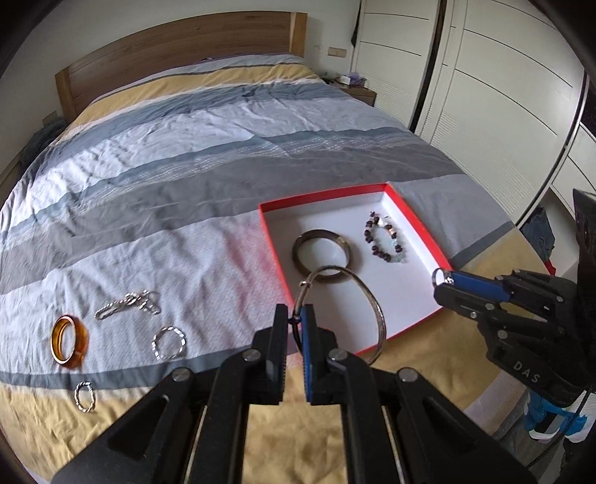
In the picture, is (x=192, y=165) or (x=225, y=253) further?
(x=192, y=165)

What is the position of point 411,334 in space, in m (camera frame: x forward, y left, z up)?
(0.230, -0.135, -0.098)

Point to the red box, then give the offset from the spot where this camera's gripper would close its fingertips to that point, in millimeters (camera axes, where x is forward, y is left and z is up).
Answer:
[405,215], offset (177, -162, 88)

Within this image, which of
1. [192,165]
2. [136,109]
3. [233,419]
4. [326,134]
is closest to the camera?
[233,419]

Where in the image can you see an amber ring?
[69,343]

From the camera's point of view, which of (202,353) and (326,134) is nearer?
(202,353)

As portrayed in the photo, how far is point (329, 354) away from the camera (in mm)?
78

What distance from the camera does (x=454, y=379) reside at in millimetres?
192

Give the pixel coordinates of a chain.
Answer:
(127,303)

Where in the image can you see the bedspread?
[186,168]

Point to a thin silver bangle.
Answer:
(370, 297)

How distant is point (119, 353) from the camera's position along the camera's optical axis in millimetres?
182

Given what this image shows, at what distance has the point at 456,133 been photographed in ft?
3.075

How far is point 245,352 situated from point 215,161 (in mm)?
420

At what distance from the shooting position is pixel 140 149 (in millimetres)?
462

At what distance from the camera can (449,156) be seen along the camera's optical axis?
41.50 inches

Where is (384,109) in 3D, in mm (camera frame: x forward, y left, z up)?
(1386, -669, 1059)

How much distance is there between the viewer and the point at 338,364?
74 millimetres

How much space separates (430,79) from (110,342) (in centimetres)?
172.7

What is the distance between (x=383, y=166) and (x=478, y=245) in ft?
0.812

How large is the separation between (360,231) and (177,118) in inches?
27.21

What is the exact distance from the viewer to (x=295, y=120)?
1.867 feet
